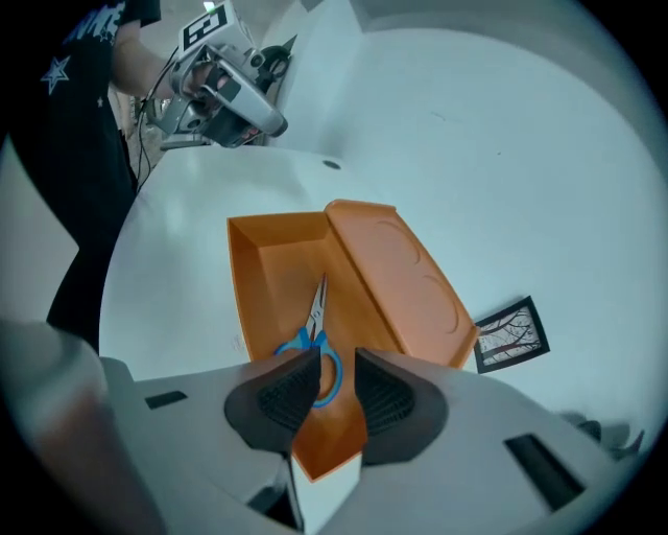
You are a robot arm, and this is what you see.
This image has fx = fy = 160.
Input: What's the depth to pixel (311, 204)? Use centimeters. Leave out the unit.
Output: 34.4
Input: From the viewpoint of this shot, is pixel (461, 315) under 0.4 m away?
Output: yes
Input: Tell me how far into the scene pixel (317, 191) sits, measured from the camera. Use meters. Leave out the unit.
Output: 0.382
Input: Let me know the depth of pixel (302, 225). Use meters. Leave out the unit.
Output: 0.217
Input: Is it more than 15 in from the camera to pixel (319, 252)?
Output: no
